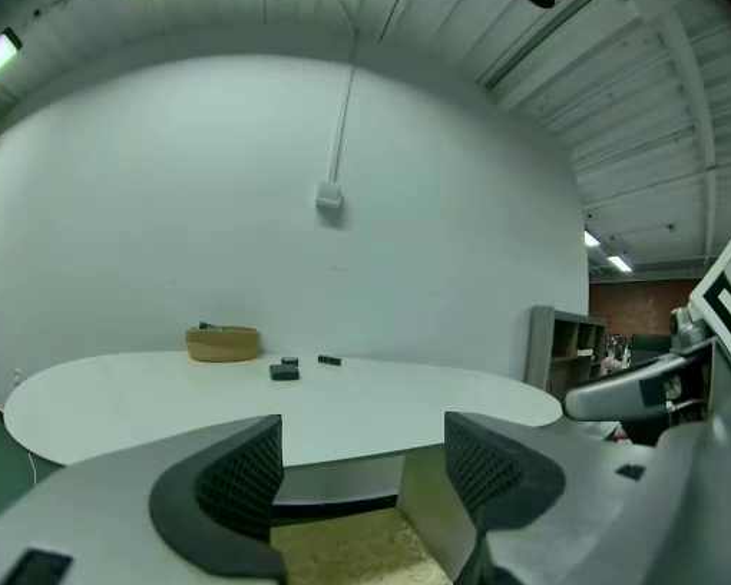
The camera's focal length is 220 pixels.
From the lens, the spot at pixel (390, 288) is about 80.2 cm away.
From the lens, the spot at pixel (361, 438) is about 26.0 cm away.
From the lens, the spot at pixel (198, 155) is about 64.0 cm away.
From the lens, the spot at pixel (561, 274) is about 112.3 cm away.
